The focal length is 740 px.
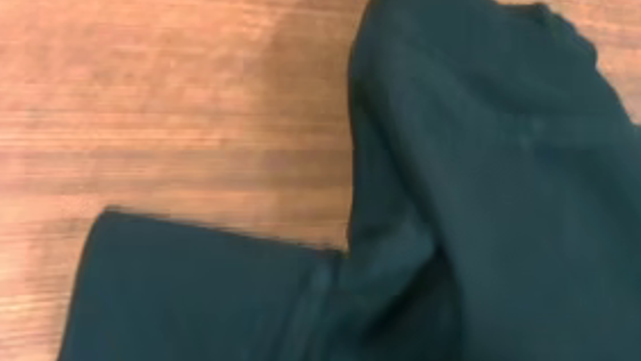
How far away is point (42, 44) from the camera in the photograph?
0.747 ft

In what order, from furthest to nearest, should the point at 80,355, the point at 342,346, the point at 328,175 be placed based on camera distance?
the point at 328,175 > the point at 342,346 > the point at 80,355

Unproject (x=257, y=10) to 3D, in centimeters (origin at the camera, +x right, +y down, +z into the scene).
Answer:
(-2.0, -5.6, 25.7)

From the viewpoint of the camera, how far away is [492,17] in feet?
0.892

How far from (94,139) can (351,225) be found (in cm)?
8.1

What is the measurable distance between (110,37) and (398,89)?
90mm

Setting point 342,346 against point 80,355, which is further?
point 342,346

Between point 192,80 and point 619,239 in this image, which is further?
point 619,239

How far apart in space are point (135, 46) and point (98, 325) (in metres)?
0.087

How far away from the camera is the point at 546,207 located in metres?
0.257

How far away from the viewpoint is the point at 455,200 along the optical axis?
9.51 inches

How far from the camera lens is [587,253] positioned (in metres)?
0.257

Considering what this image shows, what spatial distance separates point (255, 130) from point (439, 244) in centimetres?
6.9

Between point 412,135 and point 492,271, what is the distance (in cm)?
5.2

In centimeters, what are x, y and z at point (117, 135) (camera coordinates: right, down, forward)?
(-5.9, -1.3, 22.5)

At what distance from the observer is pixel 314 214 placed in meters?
0.237

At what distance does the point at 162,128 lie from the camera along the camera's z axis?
9.07 inches

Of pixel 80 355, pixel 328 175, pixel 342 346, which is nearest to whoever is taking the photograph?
pixel 80 355

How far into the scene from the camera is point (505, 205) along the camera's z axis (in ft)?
0.822

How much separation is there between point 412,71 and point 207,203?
82 mm

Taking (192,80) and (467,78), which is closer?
(192,80)

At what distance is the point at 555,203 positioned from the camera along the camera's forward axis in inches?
10.20

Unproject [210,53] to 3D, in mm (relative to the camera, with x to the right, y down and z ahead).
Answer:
(-34, -40, 245)
